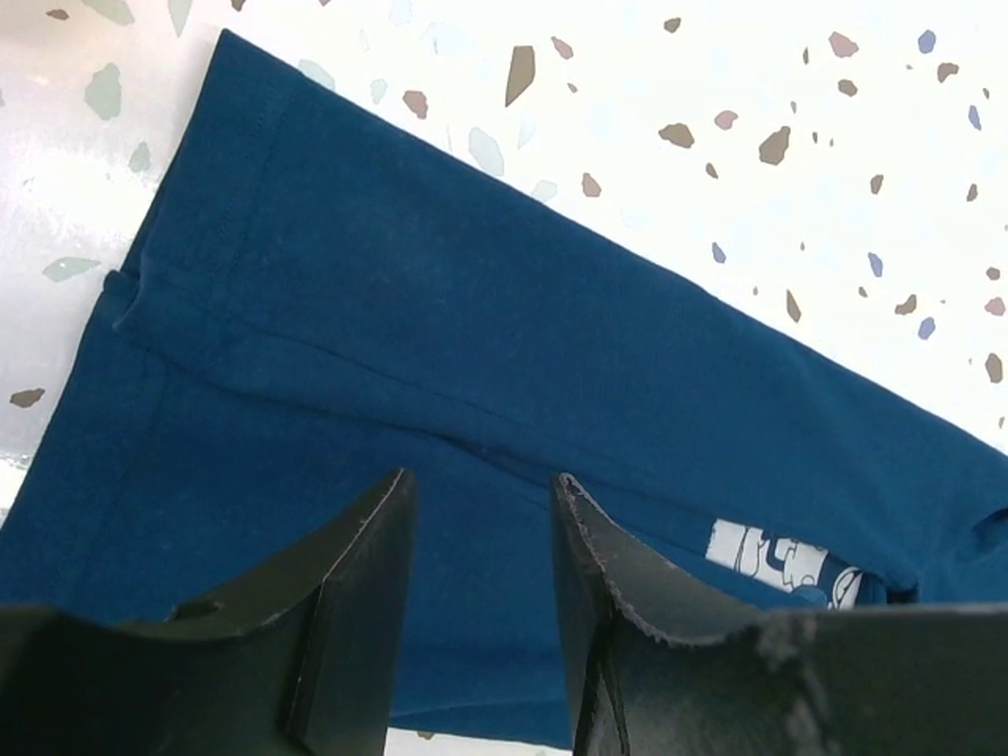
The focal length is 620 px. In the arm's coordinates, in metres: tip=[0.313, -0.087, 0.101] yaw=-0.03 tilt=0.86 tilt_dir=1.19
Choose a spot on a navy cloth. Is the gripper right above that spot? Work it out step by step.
Navy cloth: pixel (474, 315)
Where the gripper would land: (400, 436)
Error right in the image ≈ 0.030 m
Error up in the image ≈ 0.047 m
Image right, in the arm's axes = (cos(yaw), sin(yaw)) = (cos(-0.03), sin(-0.03)) = (1.000, -0.030)
Image up, in the arm's axes = (-sin(yaw), cos(yaw)) = (0.030, 1.000)
Move = error right * image right + error up * image up = 0.030 * (1.000, -0.030) + 0.047 * (0.030, 1.000) = (0.031, 0.046) m
Target = tip + move = (0.313, -0.087) + (0.031, 0.046) = (0.344, -0.041) m
Length of the move = sqrt(0.031^2 + 0.046^2) = 0.055 m
Lined up (within 0.02 m)? 0.055 >= 0.02, so no
